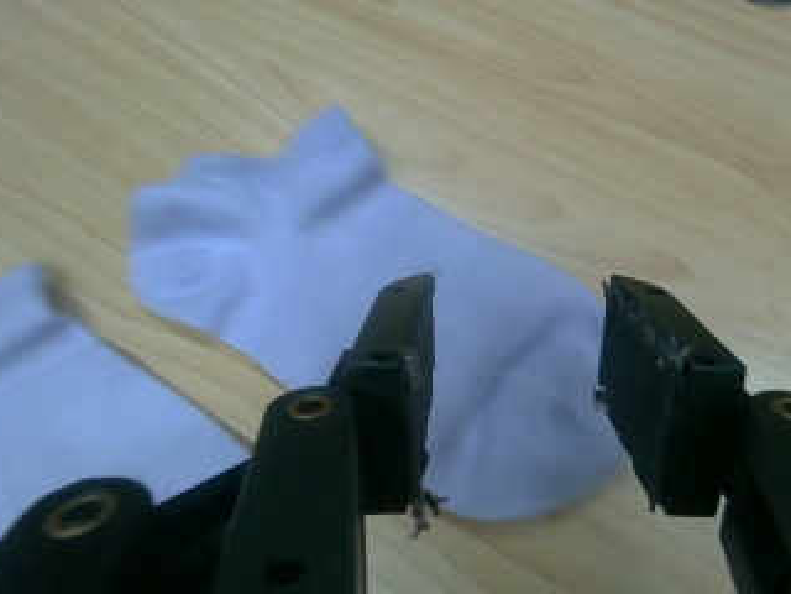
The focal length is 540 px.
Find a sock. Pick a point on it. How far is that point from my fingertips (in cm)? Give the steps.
Where the fingertips would meet: at (508, 328), depth: about 11.2 cm
Sock: at (275, 238), depth: about 19.4 cm
Forward = object depth - fingertip depth = 19.4 - 11.2 = 8.2 cm
Right of the fingertips: about -7.8 cm
Down from the fingertips: about -2.7 cm
Total distance = sqrt(forward^2 + right^2 + down^2) = sqrt(8.2^2 + (-7.8)^2 + (-2.7)^2) = 11.6 cm
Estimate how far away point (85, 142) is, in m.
0.215
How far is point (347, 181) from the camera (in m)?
0.202
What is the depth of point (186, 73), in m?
0.229
